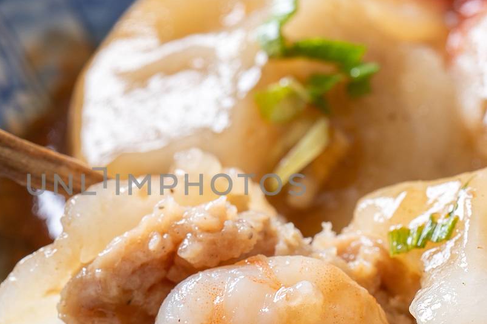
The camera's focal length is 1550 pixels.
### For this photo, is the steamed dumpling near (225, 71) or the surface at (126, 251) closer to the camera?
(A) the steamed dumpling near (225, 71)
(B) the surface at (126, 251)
B

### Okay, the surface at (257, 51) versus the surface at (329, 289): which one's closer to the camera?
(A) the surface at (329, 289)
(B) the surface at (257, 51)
A

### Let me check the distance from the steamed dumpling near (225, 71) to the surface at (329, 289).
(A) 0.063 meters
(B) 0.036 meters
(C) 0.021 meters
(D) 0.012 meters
A

